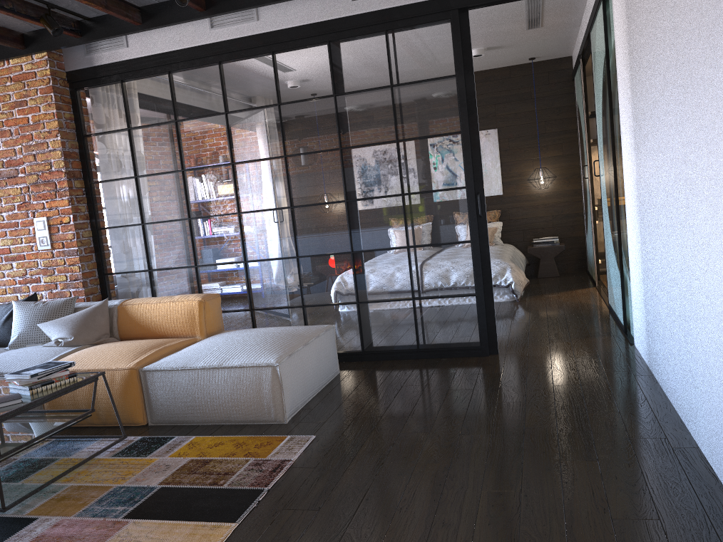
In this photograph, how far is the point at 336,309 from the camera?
15.4 feet

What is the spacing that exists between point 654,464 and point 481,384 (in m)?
1.38

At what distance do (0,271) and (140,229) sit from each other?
4.17ft

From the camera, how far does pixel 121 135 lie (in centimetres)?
500

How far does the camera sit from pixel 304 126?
4594 mm

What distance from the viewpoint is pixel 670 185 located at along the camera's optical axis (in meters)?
2.77

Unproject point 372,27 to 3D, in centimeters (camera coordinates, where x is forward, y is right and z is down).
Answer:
(436, 8, -168)

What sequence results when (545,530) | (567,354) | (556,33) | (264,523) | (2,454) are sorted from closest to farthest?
(545,530) → (264,523) → (2,454) → (567,354) → (556,33)

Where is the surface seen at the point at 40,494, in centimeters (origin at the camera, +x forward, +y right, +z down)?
(284, -145, 101)

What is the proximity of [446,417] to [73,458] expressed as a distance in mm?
1944

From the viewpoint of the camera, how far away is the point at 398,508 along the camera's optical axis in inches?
92.9

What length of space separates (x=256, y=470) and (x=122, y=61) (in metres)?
3.52

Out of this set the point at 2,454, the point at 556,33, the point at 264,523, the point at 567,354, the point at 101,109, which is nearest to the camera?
the point at 264,523

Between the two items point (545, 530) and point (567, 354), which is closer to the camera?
point (545, 530)

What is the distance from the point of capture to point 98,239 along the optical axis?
17.0ft

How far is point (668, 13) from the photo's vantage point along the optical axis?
2554 millimetres

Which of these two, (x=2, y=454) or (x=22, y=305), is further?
(x=22, y=305)

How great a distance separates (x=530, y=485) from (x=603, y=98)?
11.4 feet

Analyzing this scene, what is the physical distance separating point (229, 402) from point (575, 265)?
19.6 ft

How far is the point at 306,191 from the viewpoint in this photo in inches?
183

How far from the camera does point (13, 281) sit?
5.20 meters

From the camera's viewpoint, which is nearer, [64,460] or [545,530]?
[545,530]

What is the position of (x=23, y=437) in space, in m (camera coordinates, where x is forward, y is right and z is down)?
(3.09, -1.65, 0.82)
